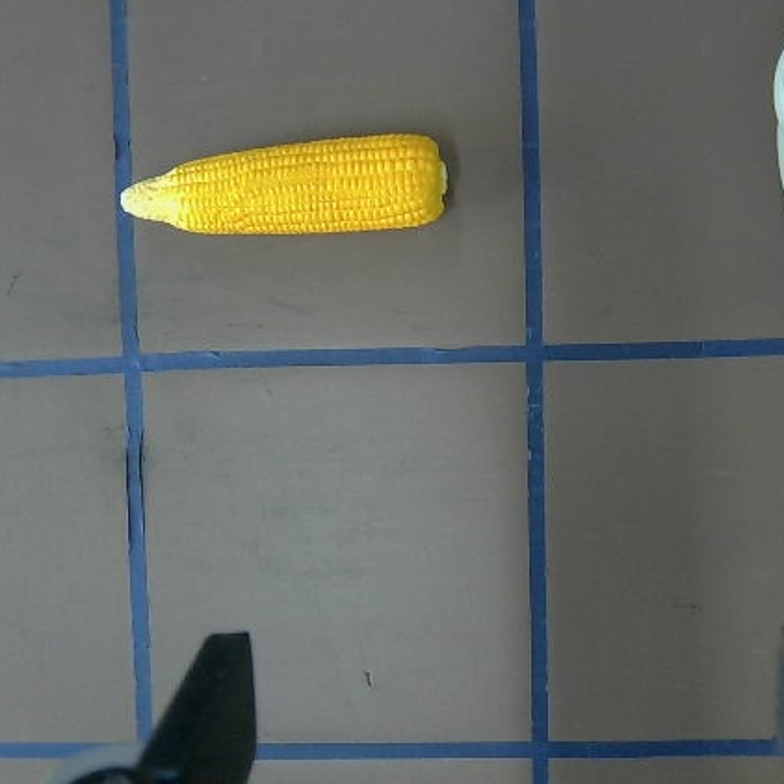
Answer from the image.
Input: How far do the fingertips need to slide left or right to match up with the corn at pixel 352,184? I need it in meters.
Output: left by 0.061 meters
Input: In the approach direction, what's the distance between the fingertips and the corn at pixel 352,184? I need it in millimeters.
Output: ~313 millimeters
